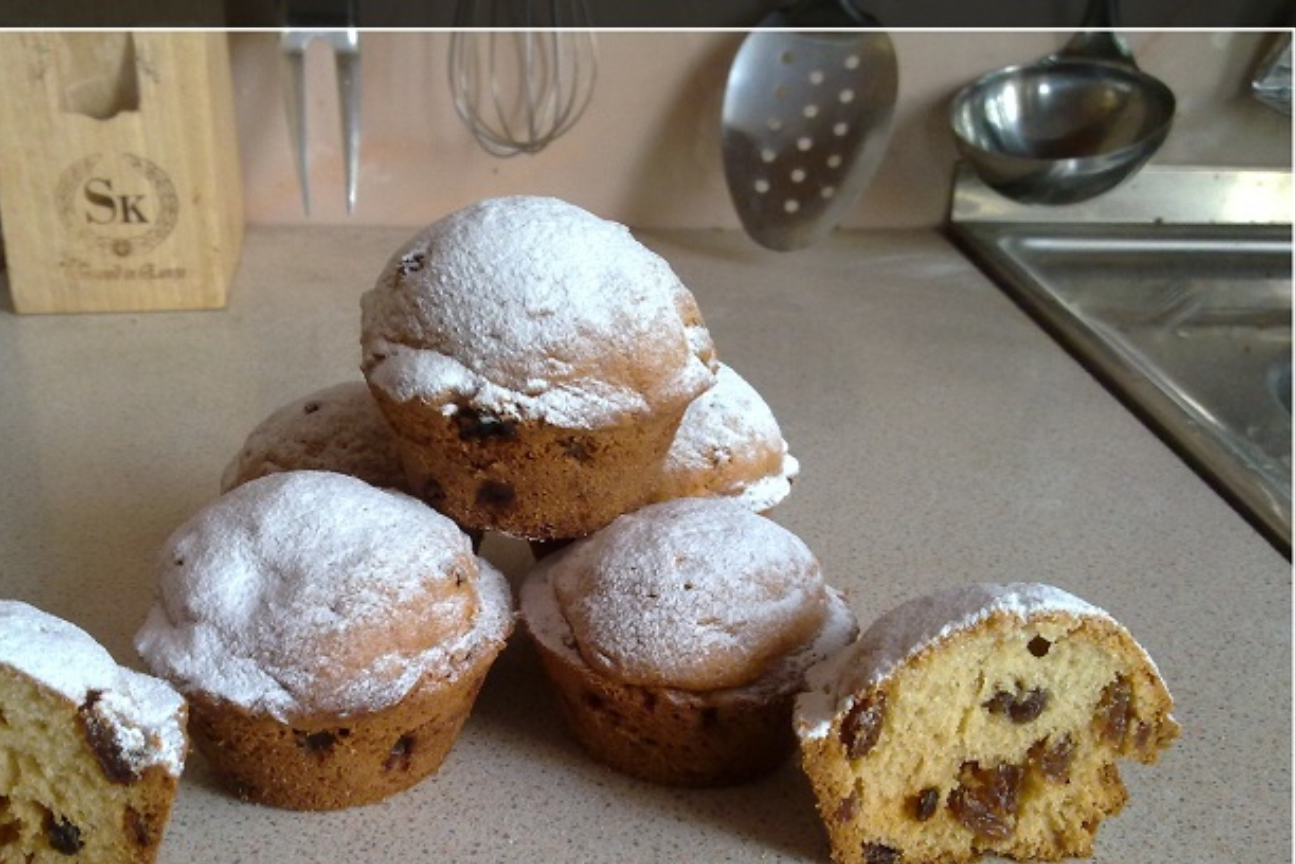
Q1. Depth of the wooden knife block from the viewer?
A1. Around 828 mm.

